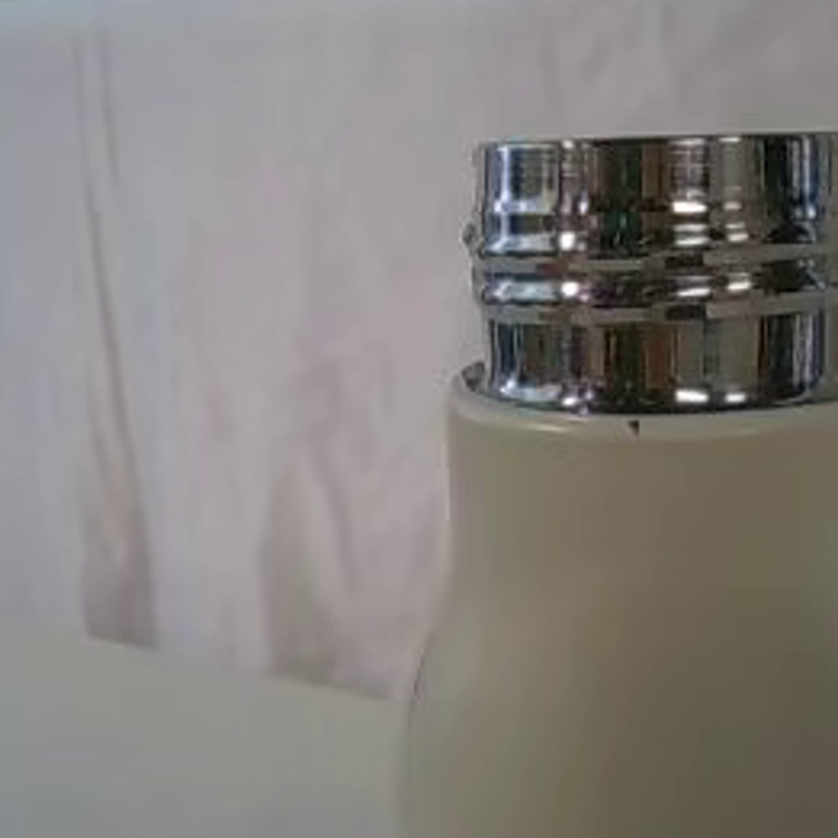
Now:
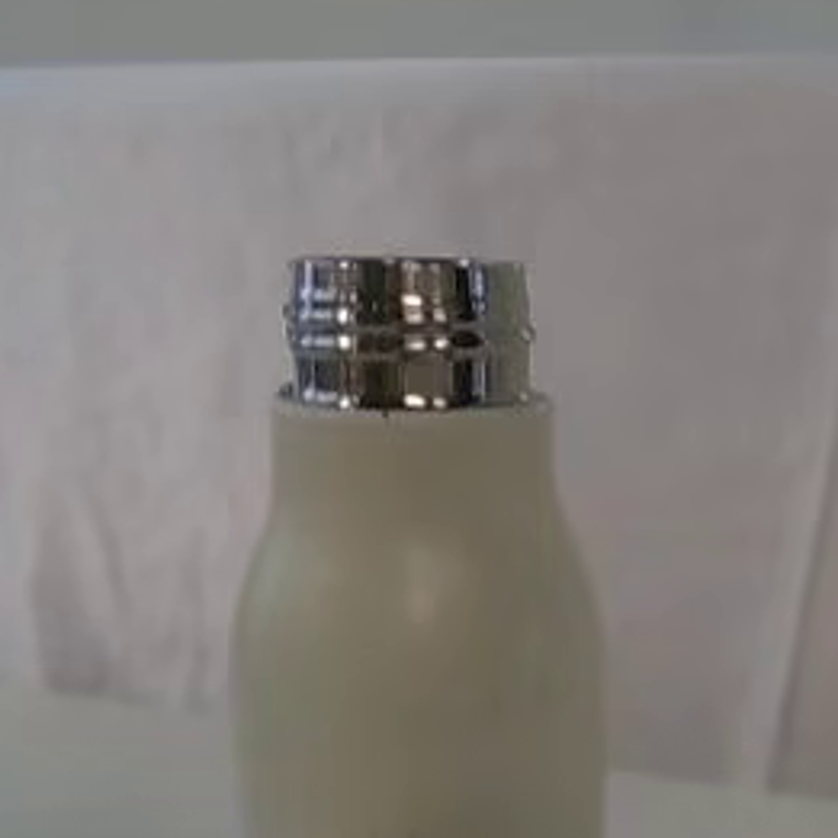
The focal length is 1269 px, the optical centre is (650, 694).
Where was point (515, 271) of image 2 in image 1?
moved
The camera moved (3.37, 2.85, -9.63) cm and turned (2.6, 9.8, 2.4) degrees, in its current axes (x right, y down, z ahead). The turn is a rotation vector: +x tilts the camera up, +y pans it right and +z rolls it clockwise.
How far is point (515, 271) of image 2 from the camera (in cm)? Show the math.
In image 1: it moved, so can't triangulate
Estimated depth ≈ 20.3 cm
